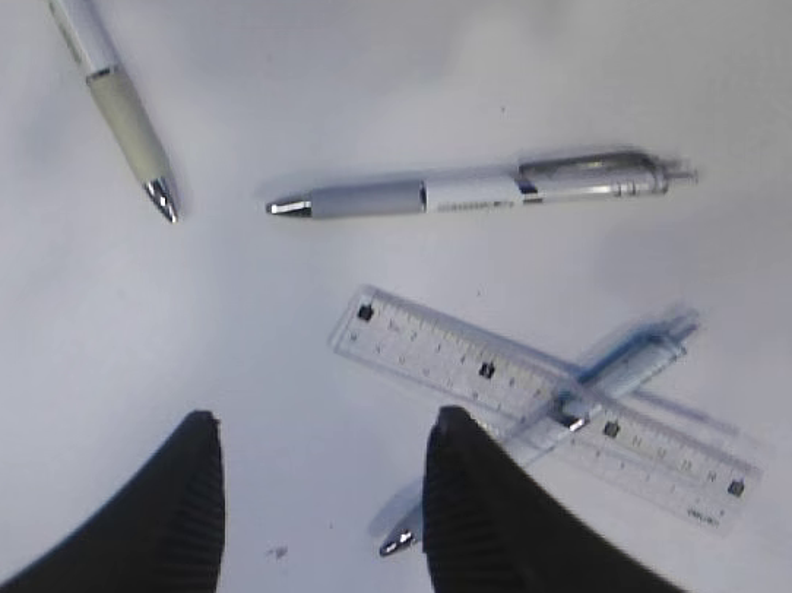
<question>If the wrist rolled 180 degrees so the camera is upside down, would the ruler seen at (x=471, y=367) show up to the right or left of the blue pen seen at (x=624, y=358)? Answer in JSON.</question>
<answer>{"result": "right"}</answer>
<question>Say the blue pen seen at (x=624, y=358) is blown rightward. Does it drift toward the middle or the edge of the image? Answer in JSON.</question>
<answer>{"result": "the edge"}</answer>
